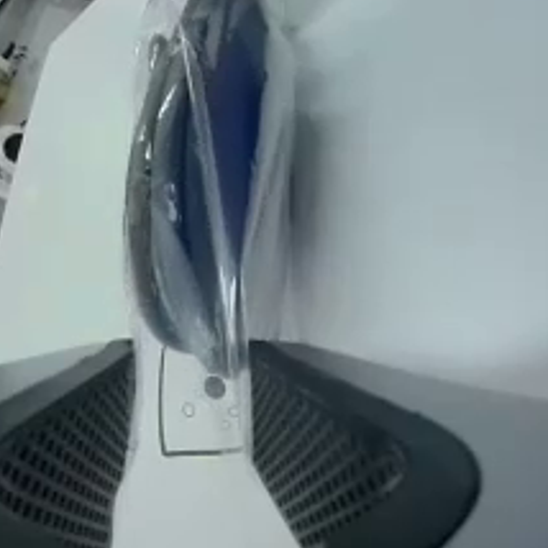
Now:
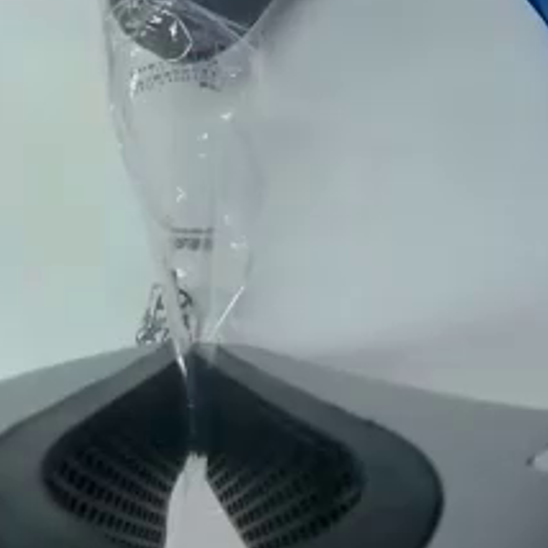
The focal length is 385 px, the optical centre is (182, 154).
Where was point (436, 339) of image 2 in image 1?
[441, 248]
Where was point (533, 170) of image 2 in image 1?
[517, 56]
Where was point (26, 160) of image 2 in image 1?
[97, 192]
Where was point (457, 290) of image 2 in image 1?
[455, 196]
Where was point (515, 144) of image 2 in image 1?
[493, 39]
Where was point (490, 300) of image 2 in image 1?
[493, 197]
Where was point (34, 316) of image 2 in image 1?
[113, 310]
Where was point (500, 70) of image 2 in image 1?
out of view
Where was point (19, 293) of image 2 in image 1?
[102, 295]
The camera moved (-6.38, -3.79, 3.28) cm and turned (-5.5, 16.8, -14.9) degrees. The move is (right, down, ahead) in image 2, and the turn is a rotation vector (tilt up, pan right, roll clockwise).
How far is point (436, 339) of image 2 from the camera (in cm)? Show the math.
Match in image 1: (441, 248)
Lens distortion: too large to triangulate
Estimated depth ≈ 15.2 cm
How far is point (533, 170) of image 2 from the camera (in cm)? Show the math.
Match in image 1: (517, 56)
Lens distortion: too large to triangulate
Estimated depth ≈ 17.1 cm
